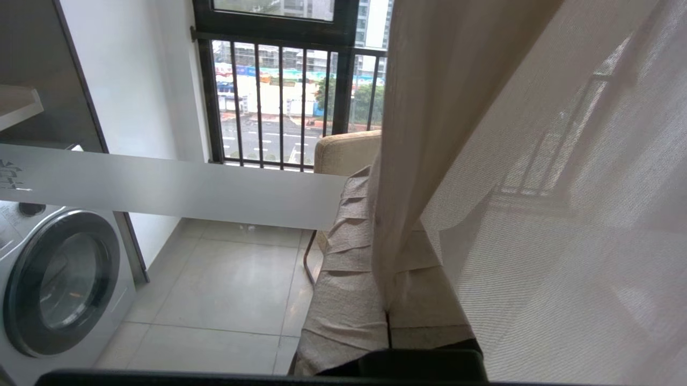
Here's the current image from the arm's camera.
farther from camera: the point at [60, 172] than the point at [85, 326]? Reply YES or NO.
NO.
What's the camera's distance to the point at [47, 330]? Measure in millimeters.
1076 millimeters.
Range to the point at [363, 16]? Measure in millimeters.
1621 millimeters.
